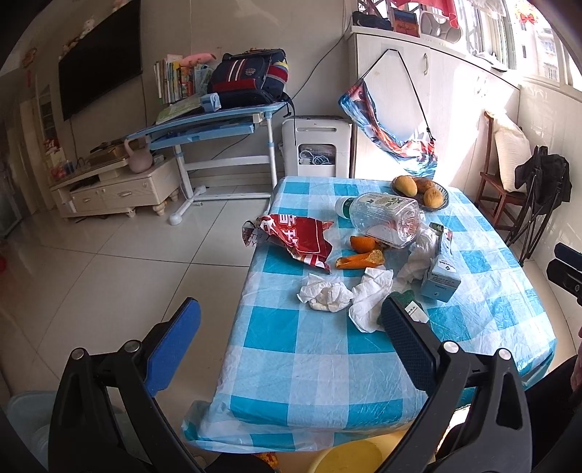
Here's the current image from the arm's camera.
Q1. Is the spot at pixel <333, 237> nearer the camera than the spot at pixel <206, 337>, or is it the reverse? Use a full sentence.
A1. Weighing the spot at pixel <333, 237> against the spot at pixel <206, 337> for camera distance, the nearer is the spot at pixel <333, 237>.

Q2. What's the depth of the spot at pixel <272, 316> in this frame? Measure in cm. Use a full sentence.
A2. The depth at the spot at pixel <272, 316> is 25.8 centimetres.

Q3. Farther one, the spot at pixel <114, 167> or the spot at pixel <227, 358>? Use a full sentence.
A3. In terms of distance to the camera, between the spot at pixel <114, 167> and the spot at pixel <227, 358> the larger belongs to the spot at pixel <114, 167>.

Q4. Please tell me the depth of the spot at pixel <446, 97> as seen from the camera. Measure in cm. Use a full sentence.
A4. The distance between the lens and the spot at pixel <446, 97> is 82.4 centimetres.

Q5. Checking: how far is the spot at pixel <369, 362> from my camera right now? Measure in cm. Use a full sentence.
A5. From the viewpoint of this photo, the spot at pixel <369, 362> is 20.2 centimetres away.

Q6. Estimate the true distance between the spot at pixel <114, 167> and the spot at pixel <272, 316>. Measure in cm. Use a full sentence.
A6. Measured in 3D, the distance from the spot at pixel <114, 167> to the spot at pixel <272, 316> is 158.4 centimetres.

